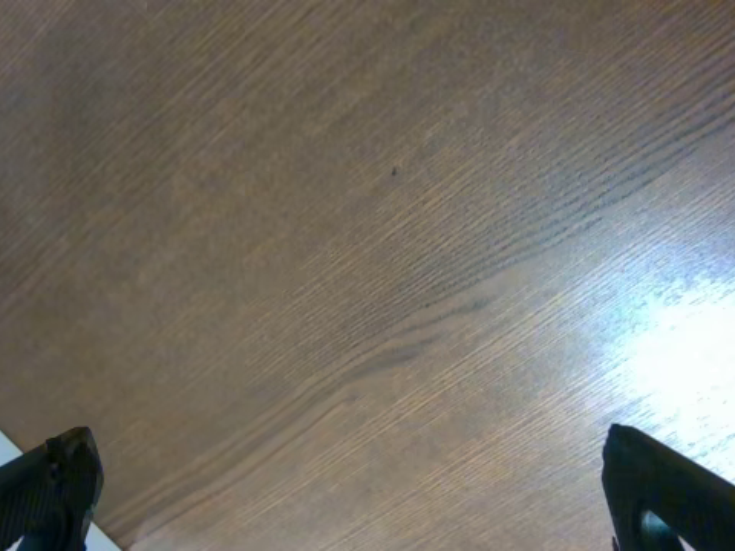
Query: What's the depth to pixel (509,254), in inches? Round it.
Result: Around 11 inches.
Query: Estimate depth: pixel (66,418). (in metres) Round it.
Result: Its depth is about 0.31 metres.
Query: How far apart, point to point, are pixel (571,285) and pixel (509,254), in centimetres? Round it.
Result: It comes to 4 centimetres.
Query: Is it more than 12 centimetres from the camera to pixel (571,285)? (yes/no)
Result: yes
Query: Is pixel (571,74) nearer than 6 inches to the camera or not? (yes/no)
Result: no
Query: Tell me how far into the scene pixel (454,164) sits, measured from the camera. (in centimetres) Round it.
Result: Close to 28 centimetres.
